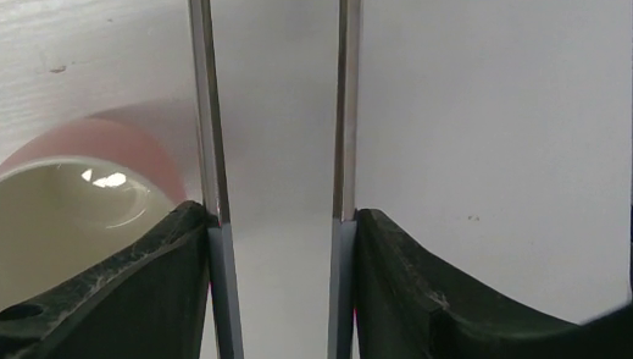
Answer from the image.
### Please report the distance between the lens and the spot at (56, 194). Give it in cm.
Around 25.7 cm.

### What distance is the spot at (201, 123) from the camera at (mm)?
Maybe 274 mm.

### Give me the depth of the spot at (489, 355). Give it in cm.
I'd say 5.0 cm.

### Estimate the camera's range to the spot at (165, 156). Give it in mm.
Estimated at 246 mm.

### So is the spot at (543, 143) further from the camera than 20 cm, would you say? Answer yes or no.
yes

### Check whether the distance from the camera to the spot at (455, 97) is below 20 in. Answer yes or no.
yes

